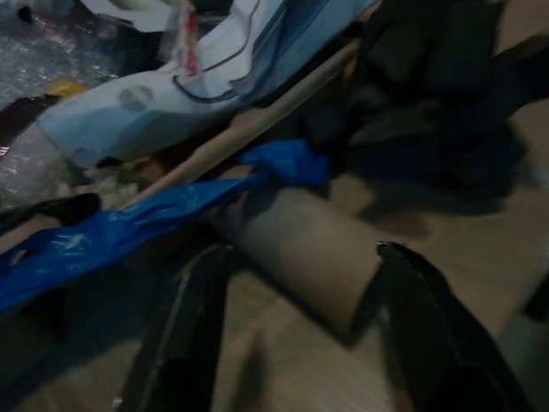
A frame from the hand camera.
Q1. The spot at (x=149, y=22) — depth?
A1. roughly 20.6 cm

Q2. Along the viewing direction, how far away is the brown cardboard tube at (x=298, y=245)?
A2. roughly 12.9 cm

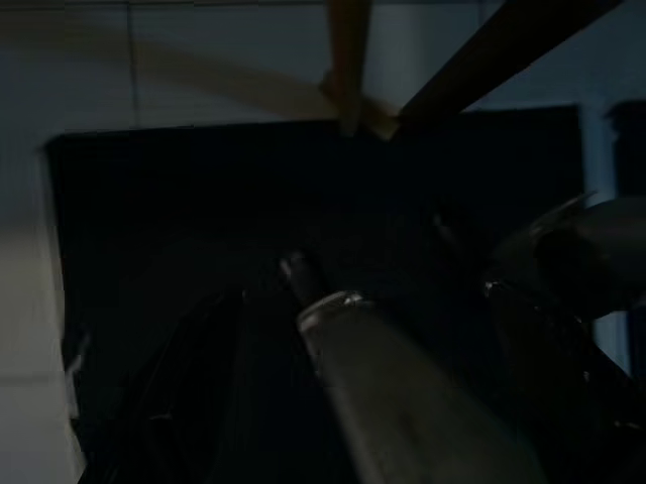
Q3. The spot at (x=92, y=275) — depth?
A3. roughly 61.7 cm

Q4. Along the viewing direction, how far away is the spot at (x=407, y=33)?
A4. roughly 66.3 cm

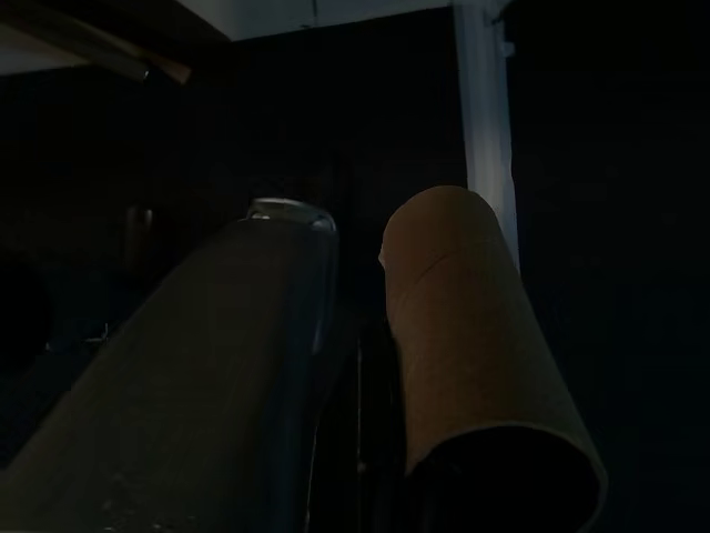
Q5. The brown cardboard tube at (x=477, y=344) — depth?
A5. roughly 7.0 cm

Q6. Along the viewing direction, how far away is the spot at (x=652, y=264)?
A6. roughly 55.2 cm

